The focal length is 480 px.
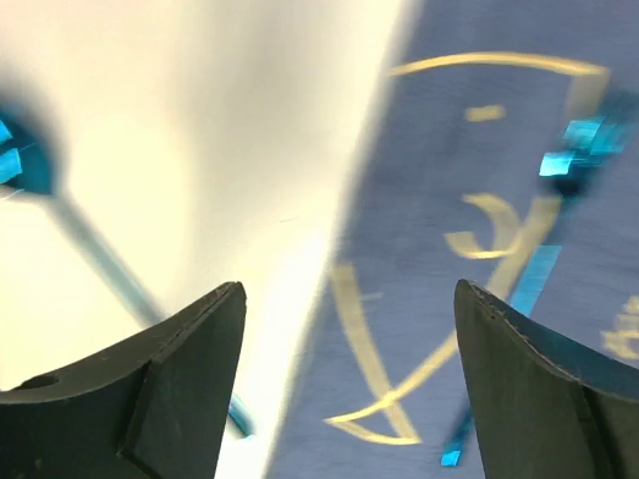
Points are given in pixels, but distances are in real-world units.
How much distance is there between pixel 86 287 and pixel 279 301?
3.58 inches

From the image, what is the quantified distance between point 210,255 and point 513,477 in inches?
6.43

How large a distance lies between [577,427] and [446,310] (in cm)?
16.6

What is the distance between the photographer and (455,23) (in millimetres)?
189

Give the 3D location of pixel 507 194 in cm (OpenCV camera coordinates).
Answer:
(8.6, -2.0, 21.2)

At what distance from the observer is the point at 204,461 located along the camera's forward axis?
0.372 feet

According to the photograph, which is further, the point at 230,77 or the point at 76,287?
the point at 76,287

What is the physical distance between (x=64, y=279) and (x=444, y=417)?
203 millimetres

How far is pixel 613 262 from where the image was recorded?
0.737ft

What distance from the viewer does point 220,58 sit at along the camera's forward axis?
197 mm

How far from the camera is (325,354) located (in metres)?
0.240

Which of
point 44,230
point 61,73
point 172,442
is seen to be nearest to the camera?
point 172,442

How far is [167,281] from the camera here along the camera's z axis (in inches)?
9.02

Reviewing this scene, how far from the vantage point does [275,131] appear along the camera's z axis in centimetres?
20.6

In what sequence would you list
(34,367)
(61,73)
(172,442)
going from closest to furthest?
(172,442)
(61,73)
(34,367)

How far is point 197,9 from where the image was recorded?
19.1 centimetres

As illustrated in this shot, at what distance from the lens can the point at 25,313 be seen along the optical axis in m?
0.234

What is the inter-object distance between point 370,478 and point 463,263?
0.136 m

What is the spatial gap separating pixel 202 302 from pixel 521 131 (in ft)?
0.507

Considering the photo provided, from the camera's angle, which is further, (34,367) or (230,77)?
(34,367)

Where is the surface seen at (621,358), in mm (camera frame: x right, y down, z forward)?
(158, 63, 241)

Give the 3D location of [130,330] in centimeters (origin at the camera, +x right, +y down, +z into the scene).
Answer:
(-9.2, 4.4, 23.8)

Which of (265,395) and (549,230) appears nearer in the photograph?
(549,230)
